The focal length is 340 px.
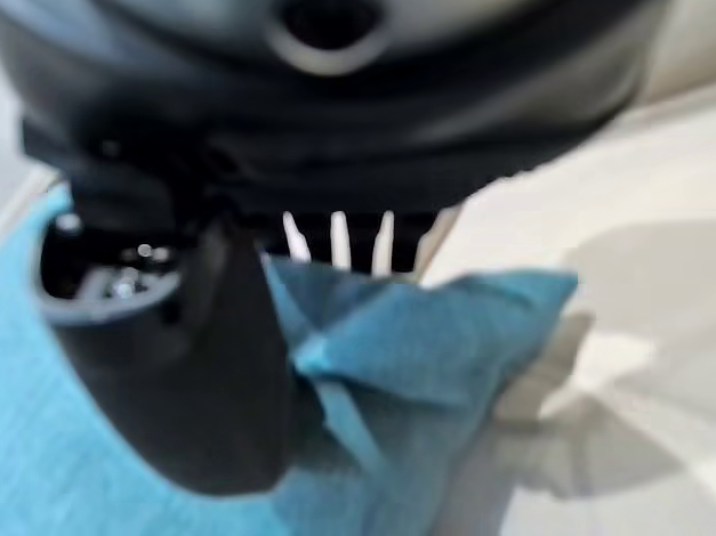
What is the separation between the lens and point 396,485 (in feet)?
0.436

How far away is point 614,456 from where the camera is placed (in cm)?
14.0

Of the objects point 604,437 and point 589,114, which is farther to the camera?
point 604,437

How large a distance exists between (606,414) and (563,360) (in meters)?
0.033

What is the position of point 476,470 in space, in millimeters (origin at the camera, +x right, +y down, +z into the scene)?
(61, 105, 176)

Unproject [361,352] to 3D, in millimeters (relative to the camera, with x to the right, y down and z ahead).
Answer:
(1, 31, 124)

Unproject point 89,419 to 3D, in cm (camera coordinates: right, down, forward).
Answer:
(-5.7, 3.2, 7.2)

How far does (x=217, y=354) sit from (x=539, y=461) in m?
0.162

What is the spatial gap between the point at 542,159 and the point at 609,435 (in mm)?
145

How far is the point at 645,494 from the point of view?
12.6 centimetres

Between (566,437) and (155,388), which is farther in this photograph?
(566,437)

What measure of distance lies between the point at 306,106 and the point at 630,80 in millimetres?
50

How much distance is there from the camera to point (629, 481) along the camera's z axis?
13.1 centimetres

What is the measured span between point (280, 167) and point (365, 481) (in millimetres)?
117

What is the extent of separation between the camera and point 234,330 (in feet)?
0.238

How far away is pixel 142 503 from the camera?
67 millimetres

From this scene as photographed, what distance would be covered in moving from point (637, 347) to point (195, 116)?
201mm

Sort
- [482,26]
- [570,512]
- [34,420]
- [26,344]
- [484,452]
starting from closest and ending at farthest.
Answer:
1. [482,26]
2. [34,420]
3. [26,344]
4. [570,512]
5. [484,452]

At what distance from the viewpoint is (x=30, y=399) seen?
74 millimetres

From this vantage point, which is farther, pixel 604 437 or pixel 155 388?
pixel 604 437

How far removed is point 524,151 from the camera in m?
0.062

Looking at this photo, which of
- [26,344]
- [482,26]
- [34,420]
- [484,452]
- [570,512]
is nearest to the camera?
[482,26]

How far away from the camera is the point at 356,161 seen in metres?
0.061
